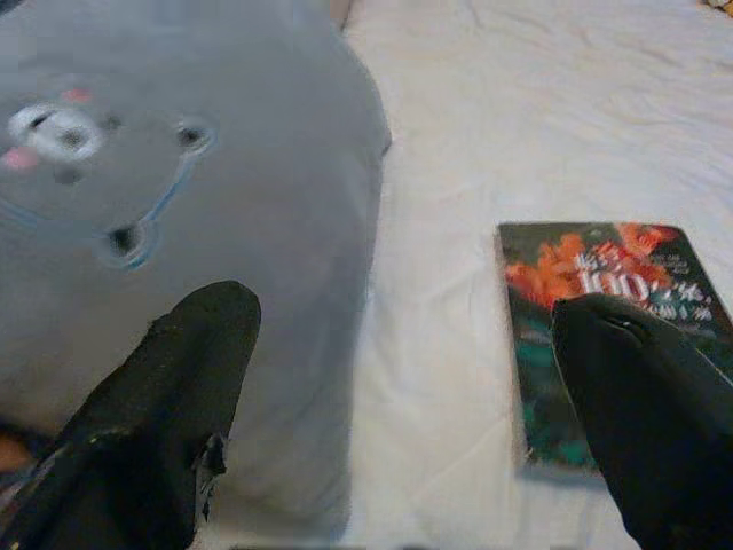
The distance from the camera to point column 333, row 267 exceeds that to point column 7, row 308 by 3 inches.
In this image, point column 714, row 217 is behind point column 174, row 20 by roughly 8 inches.
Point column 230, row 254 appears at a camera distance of 7 inches.
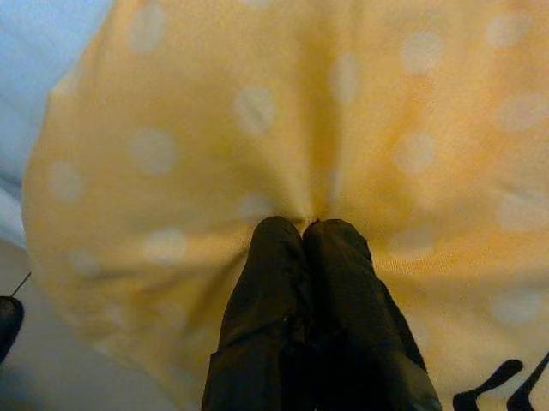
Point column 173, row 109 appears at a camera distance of 3 inches.
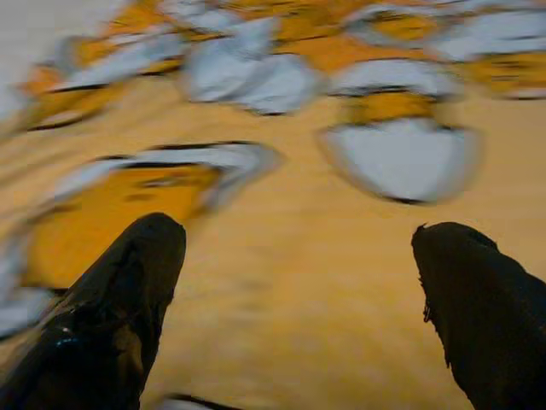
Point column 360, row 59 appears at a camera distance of 16 inches.
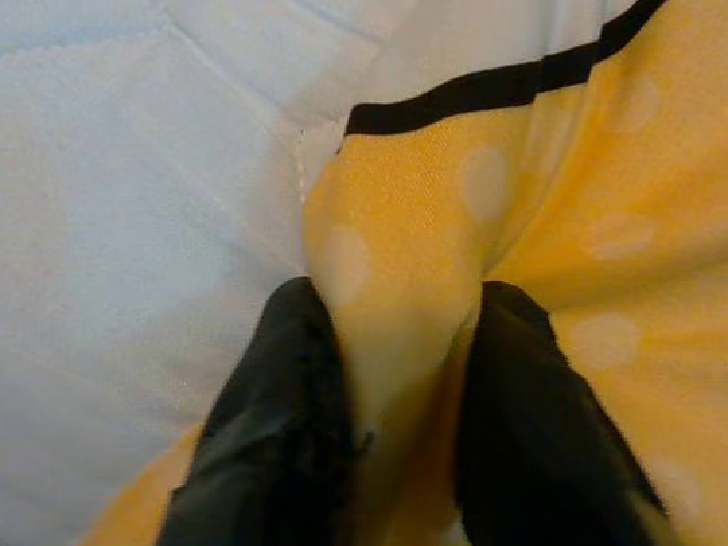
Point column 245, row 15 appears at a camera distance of 4 inches.
